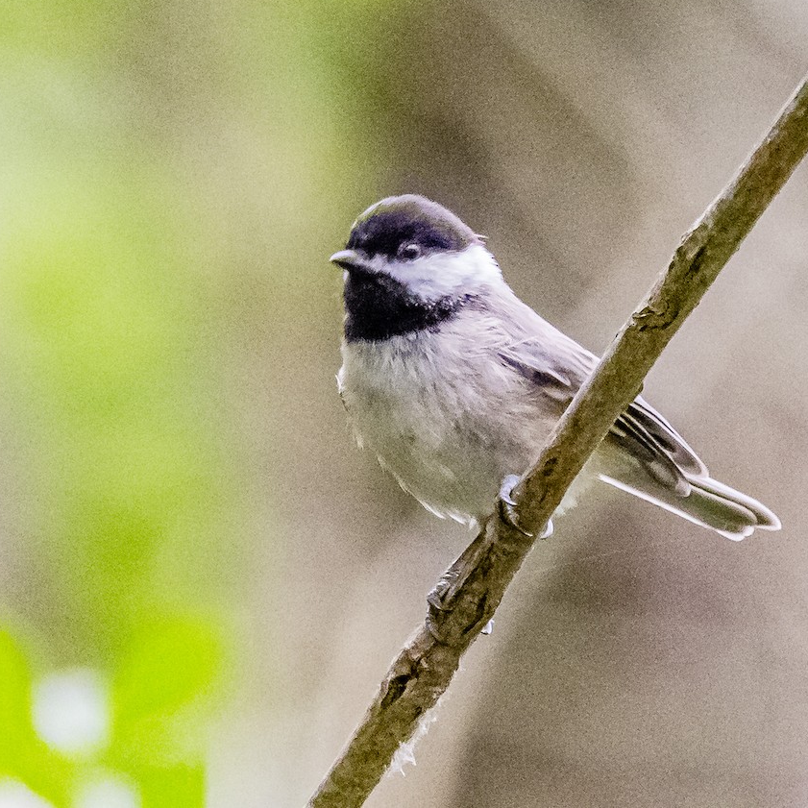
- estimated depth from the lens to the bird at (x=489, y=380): 28.1 cm
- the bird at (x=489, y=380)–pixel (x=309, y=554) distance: 8.9 cm
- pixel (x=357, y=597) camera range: 34.4 cm
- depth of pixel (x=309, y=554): 34.9 cm
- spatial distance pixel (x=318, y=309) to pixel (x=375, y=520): 5.3 cm
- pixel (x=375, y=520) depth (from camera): 35.1 cm
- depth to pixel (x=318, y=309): 35.8 cm
